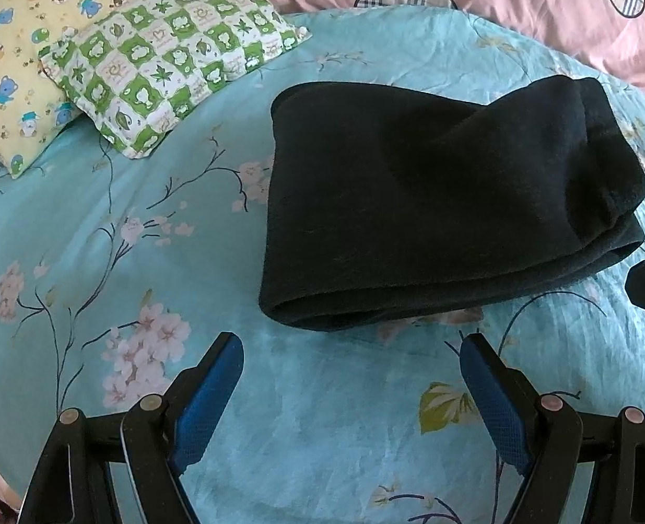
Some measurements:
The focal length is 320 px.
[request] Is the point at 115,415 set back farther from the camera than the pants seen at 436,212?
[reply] no
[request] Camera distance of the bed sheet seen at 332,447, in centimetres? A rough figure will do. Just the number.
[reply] 13
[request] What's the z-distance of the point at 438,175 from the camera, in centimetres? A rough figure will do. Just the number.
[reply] 14
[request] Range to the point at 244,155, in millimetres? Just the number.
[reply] 267
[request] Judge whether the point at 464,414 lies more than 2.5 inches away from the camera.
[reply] yes
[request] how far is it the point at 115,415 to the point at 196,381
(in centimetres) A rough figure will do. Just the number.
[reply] 3
